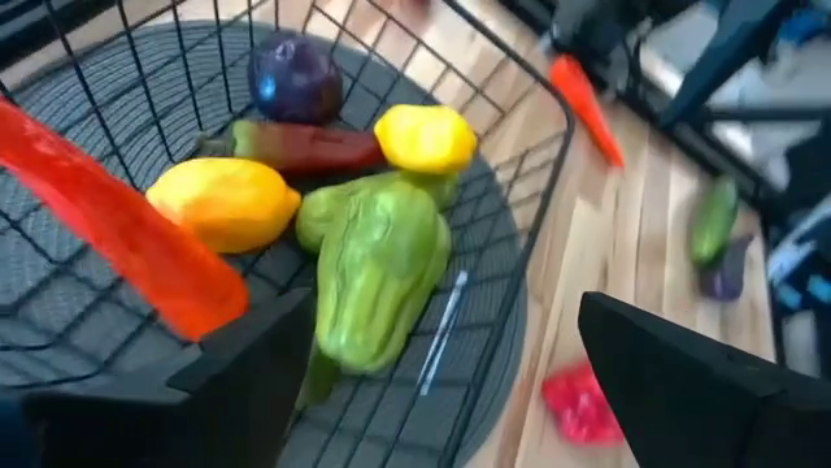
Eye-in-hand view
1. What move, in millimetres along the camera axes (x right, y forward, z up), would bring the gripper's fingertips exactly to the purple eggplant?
(-90, 165, 122)
